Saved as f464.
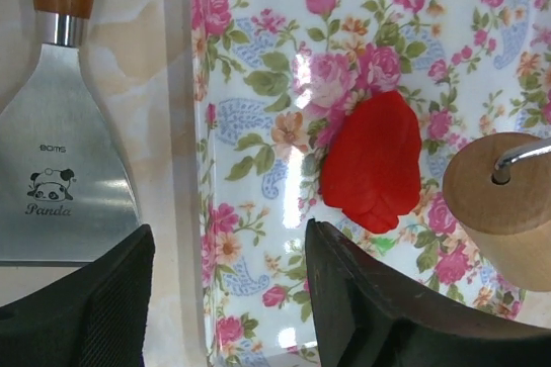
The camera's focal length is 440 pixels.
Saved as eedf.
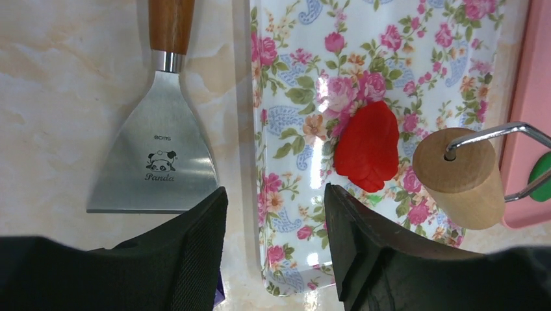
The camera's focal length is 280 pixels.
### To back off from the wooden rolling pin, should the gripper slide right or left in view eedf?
left

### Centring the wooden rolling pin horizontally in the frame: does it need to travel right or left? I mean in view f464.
left

